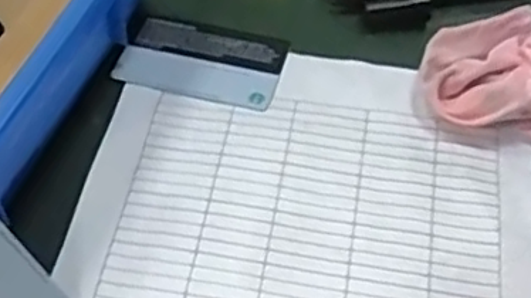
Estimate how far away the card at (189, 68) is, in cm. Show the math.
Opposite edges: (125, 47), (279, 78)
Actual size ≈ 8.5 cm
Apparent size = sqrt((279 - 125)^2 + (78 - 47)^2) = 157 px
Focal length ≈ 800 px
Depth = focal length * actual size / apparent size = 800 * 8.5 / 157 = 43.3 cm
